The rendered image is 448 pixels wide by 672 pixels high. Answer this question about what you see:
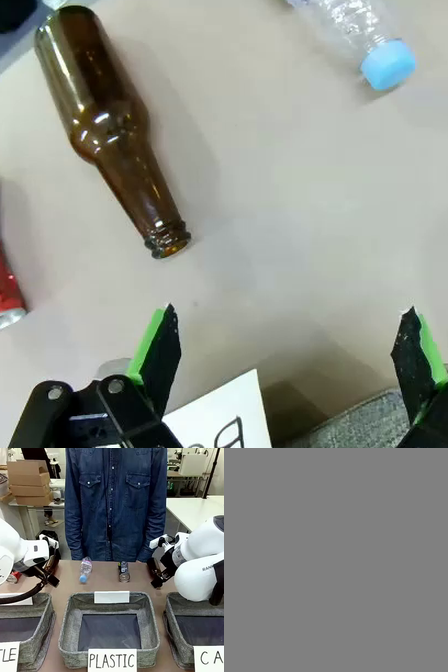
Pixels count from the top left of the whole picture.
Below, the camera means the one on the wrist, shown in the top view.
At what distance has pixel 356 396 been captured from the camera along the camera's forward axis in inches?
8.66

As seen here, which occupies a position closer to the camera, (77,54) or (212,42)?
(77,54)

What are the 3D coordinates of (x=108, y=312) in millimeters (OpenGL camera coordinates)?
(-81, -61, -264)

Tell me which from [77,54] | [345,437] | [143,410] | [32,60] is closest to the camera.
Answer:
[143,410]

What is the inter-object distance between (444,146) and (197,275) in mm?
178

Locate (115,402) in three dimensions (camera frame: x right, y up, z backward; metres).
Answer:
(-0.028, -0.045, -0.092)

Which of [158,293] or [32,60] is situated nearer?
[158,293]

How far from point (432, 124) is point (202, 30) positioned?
0.172 metres

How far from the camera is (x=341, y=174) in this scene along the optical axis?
0.234m

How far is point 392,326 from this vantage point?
219 mm

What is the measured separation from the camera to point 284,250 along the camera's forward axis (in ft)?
0.784

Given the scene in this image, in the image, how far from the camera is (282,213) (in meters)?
0.241

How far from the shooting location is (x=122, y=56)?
0.921ft

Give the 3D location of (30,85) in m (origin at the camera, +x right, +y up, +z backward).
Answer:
(-0.169, 0.118, -0.302)

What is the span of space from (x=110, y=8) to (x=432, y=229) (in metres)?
0.297

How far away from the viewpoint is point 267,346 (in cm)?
23.6

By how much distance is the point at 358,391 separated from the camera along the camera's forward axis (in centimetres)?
22.0

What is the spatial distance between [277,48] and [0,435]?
15.39 inches

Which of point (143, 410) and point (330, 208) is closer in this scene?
point (143, 410)

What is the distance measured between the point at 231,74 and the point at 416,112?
125mm

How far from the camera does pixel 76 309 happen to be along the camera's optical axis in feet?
0.888

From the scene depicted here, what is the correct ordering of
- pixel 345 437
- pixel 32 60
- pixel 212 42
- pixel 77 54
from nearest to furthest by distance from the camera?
pixel 345 437 < pixel 77 54 < pixel 212 42 < pixel 32 60

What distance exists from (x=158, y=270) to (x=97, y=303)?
5.3cm
